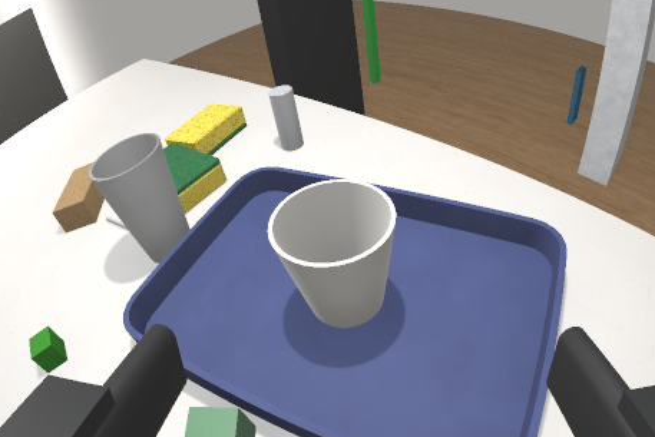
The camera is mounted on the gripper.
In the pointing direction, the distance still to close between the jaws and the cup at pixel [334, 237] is 7.7 inches.
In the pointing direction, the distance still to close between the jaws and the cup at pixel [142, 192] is 7.8 inches.
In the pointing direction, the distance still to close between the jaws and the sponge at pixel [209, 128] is 15.8 inches.
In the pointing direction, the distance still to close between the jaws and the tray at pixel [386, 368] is 5.0 inches.
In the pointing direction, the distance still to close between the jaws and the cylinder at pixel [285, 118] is 14.5 inches.
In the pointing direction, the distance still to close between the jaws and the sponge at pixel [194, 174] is 12.2 inches.
